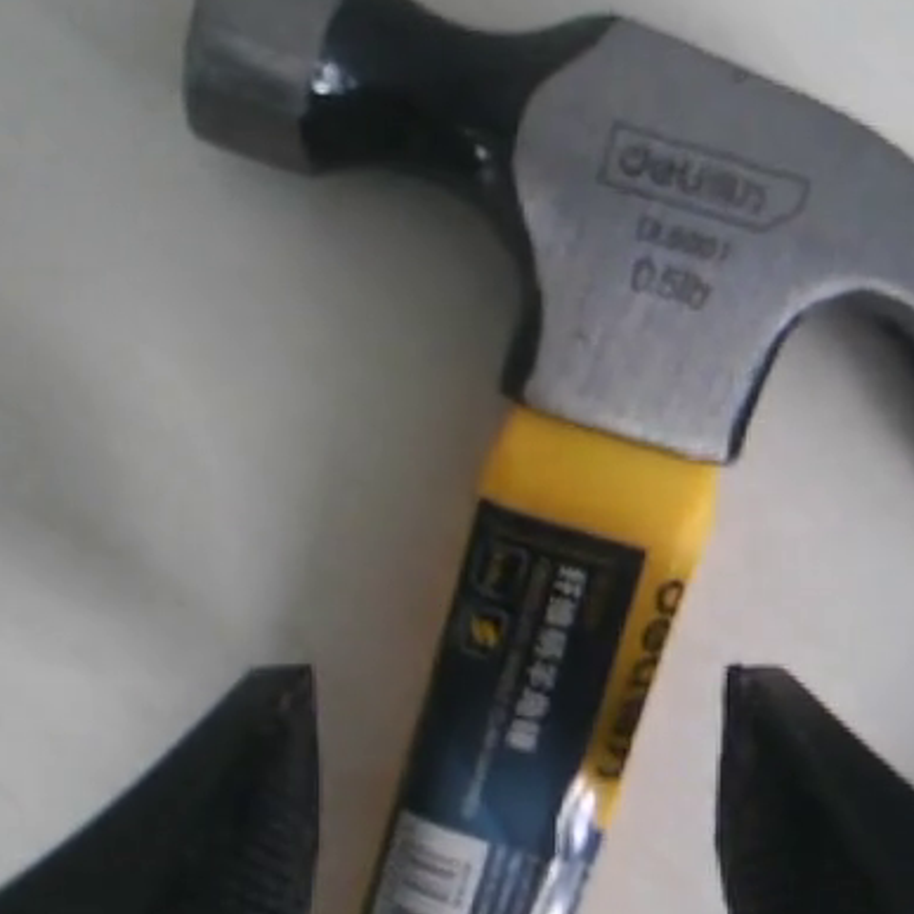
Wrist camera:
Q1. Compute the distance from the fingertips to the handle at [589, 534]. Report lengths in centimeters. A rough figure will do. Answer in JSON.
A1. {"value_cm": 2}

